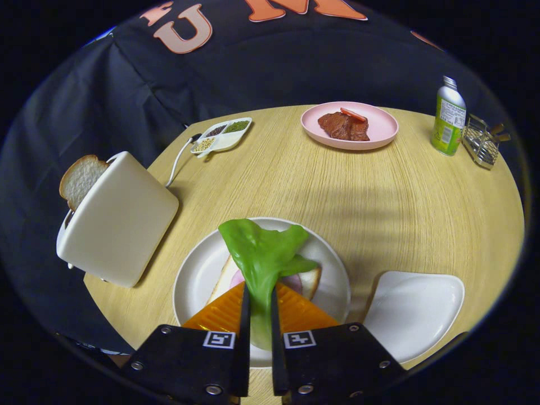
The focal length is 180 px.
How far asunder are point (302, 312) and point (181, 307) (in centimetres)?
16.0

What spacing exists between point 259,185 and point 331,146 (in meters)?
0.16

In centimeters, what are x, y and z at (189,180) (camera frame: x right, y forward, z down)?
(-18.3, 39.0, -5.8)

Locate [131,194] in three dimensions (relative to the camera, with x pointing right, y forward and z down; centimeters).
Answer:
(-20.6, 22.1, -1.7)

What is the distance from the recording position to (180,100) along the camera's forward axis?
2.491 ft

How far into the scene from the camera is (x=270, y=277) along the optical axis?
13.5 centimetres

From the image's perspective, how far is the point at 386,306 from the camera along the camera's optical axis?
0.13 metres

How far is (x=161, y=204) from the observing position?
27.8 centimetres

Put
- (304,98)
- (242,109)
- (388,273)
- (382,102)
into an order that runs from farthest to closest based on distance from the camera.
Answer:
(242,109)
(304,98)
(382,102)
(388,273)

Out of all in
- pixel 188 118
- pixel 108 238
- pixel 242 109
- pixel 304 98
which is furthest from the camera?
pixel 188 118

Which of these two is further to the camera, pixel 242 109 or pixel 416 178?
pixel 242 109

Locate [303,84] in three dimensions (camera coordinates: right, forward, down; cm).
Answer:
(11.8, 49.0, -45.7)

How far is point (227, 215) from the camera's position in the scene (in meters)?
0.29

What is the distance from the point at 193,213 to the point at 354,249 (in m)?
0.27

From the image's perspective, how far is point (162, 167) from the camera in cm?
50.1

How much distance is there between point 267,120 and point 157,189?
1.200ft

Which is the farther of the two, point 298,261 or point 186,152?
point 186,152

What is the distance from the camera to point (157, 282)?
9.18 inches

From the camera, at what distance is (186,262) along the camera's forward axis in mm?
200

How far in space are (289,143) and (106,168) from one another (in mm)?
348

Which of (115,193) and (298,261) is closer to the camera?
(298,261)

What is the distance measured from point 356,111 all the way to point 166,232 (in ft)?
1.71

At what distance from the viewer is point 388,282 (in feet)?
0.47
